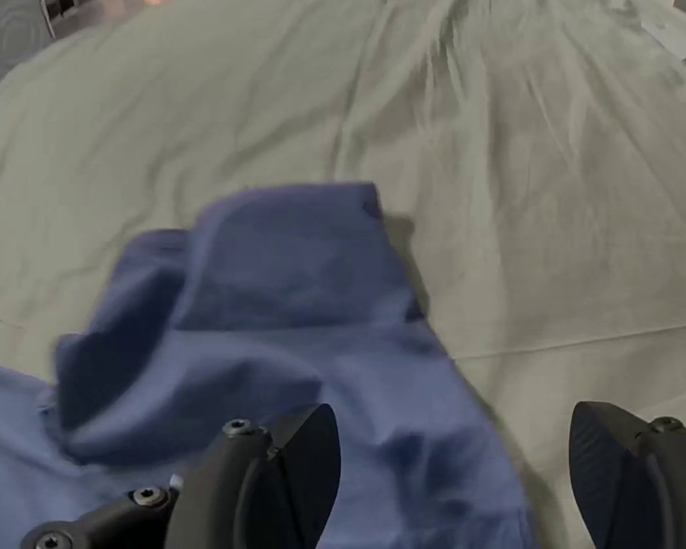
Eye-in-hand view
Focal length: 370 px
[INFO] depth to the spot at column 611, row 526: 6.1 centimetres
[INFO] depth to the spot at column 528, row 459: 11.7 centimetres
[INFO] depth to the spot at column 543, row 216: 17.0 centimetres
